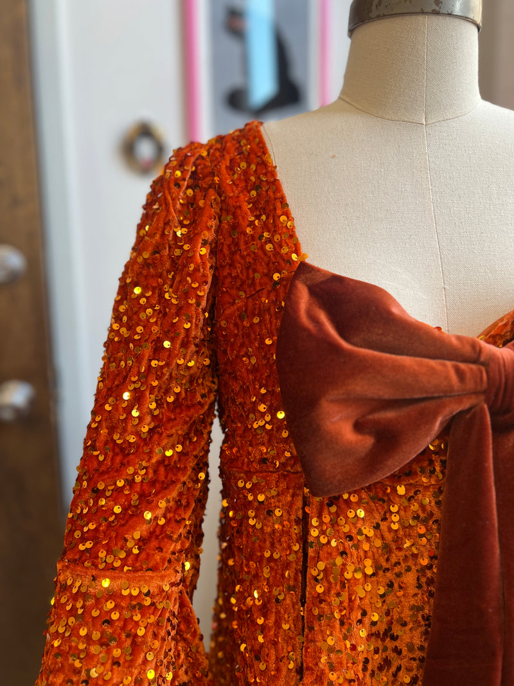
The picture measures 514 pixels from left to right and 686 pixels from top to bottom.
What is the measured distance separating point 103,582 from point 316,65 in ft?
4.33

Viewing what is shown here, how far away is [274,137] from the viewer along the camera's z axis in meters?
0.57

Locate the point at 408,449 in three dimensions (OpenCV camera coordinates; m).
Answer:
(0.12, 0.08, 0.45)

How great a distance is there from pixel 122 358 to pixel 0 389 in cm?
79

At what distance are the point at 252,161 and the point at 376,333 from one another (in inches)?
8.4

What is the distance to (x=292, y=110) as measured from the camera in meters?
1.42

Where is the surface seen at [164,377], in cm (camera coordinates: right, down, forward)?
(-8, 3, 51)

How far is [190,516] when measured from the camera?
0.54 metres

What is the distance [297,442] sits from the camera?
18.1 inches

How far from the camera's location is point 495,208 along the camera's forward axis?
0.54 meters

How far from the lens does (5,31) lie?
1126 millimetres

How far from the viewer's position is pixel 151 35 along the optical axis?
127 cm

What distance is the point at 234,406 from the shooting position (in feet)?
1.74

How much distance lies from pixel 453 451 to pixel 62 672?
14.6 inches

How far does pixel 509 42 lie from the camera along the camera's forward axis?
4.09 feet

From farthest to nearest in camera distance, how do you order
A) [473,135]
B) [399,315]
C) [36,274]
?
1. [36,274]
2. [473,135]
3. [399,315]

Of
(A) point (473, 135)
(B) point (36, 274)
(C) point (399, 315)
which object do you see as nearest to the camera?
(C) point (399, 315)

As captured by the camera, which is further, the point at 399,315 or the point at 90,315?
the point at 90,315

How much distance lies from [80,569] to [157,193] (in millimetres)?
352

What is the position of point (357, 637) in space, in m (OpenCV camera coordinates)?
(0.09, 0.25, 0.49)

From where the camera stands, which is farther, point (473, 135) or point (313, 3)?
point (313, 3)

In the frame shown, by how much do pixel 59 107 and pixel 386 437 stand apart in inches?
41.7

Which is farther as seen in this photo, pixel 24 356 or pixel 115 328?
pixel 24 356
